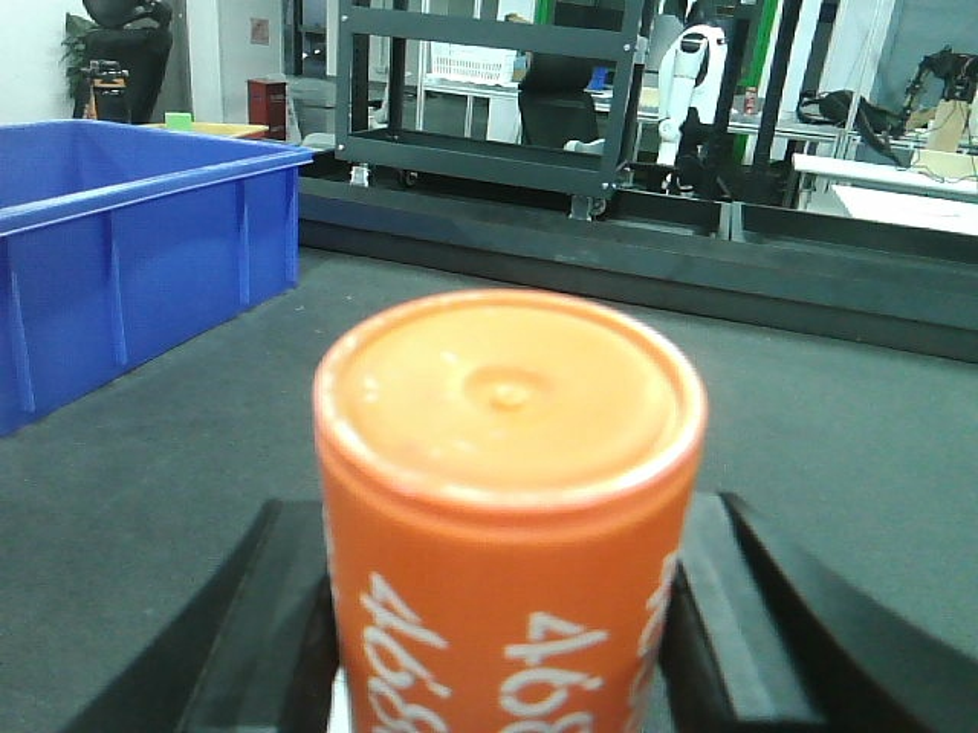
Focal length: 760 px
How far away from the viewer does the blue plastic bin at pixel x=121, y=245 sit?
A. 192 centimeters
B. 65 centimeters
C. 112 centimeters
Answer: B
